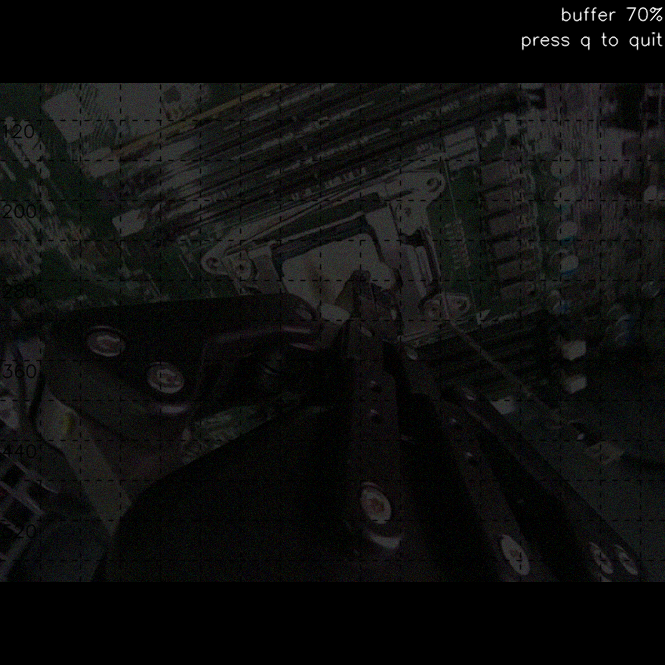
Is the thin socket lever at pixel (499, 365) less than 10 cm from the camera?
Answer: No.
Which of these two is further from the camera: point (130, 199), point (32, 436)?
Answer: Farther: point (130, 199)
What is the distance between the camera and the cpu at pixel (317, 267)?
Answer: I'd say 16.6 cm.
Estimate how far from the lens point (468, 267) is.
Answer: Its depth is about 17.5 cm.
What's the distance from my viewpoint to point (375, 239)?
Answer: Approximately 16.1 cm.
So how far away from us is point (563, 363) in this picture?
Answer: Somewhere near 18.5 cm.
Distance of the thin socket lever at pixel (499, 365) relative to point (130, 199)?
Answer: Somewhere around 17.3 cm.
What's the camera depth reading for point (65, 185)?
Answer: Roughly 15.6 cm from the viewpoint.
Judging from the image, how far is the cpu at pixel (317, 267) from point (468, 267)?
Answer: My estimate is 6.4 cm.
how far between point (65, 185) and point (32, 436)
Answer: Somewhere around 11.8 cm.
